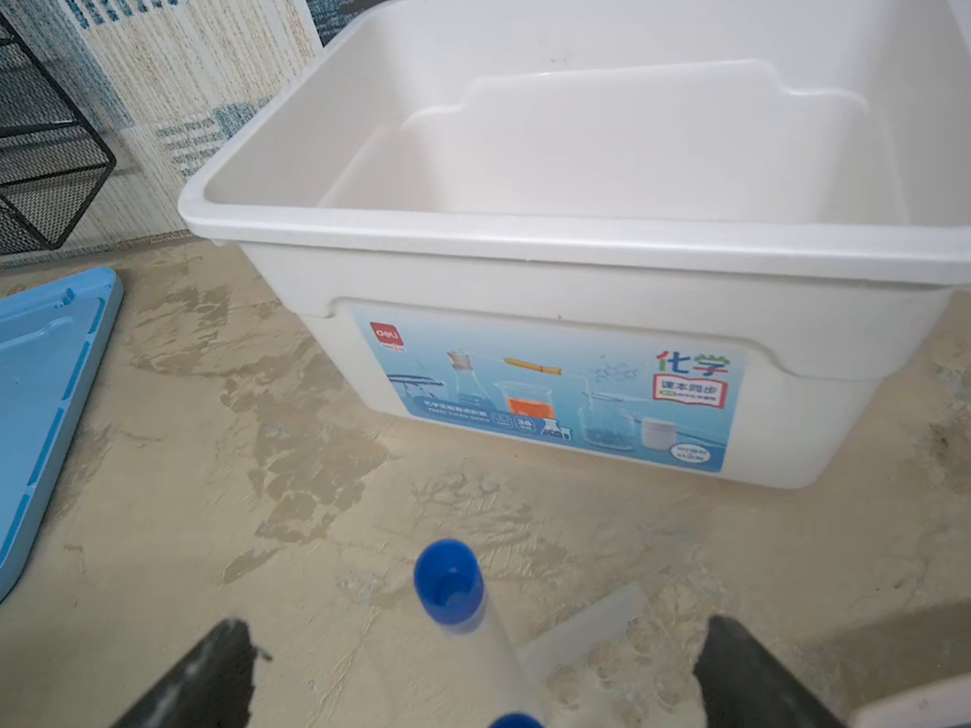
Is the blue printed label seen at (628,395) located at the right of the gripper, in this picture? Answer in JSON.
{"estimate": true}
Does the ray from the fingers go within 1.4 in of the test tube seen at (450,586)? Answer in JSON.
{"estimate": true}
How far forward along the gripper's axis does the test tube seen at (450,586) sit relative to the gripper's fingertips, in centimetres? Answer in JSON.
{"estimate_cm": 2.8}
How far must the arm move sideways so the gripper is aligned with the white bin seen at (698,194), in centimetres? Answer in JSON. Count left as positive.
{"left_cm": -15.7}
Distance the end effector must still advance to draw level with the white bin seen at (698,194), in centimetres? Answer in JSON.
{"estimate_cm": 31.8}
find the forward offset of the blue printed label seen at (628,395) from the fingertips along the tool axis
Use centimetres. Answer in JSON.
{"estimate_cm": 15.2}
